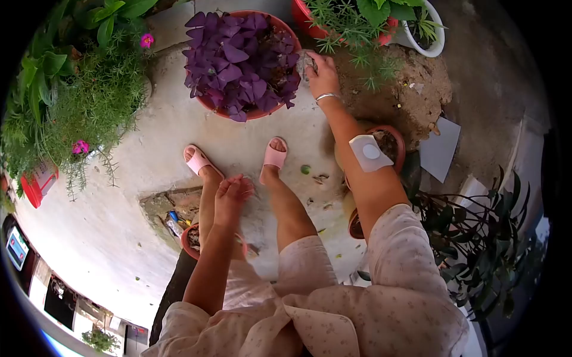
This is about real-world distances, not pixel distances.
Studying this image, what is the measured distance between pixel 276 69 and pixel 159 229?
119.1cm

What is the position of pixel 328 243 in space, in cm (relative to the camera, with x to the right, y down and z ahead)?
(42.2, 56.1, 141.1)

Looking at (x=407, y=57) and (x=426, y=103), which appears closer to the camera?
(x=407, y=57)

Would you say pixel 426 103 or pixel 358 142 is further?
pixel 426 103

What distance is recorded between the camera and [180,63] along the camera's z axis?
1.925 ft

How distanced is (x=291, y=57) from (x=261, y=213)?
33.79 inches

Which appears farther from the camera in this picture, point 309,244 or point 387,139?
point 387,139

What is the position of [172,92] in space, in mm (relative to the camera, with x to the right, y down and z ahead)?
(-465, -368, 650)

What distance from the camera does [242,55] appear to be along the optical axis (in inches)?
11.26

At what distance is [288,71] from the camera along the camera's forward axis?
19.48 inches

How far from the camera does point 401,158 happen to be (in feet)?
2.370

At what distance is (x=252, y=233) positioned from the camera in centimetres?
111.9

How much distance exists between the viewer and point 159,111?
0.683m

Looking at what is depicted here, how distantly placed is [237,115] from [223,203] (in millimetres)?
233

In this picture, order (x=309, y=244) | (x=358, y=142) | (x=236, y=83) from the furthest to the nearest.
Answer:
(x=309, y=244) > (x=236, y=83) > (x=358, y=142)

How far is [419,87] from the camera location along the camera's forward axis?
56.6 cm

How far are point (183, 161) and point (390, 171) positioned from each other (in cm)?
87.6

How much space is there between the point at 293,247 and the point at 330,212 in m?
0.814

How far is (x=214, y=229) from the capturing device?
360 millimetres

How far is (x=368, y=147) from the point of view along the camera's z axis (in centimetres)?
26.9

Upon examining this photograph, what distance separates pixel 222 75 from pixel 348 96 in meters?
0.653

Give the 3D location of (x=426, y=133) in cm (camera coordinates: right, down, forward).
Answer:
(75.8, -21.6, 69.4)

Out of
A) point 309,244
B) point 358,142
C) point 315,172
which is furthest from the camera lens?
point 315,172
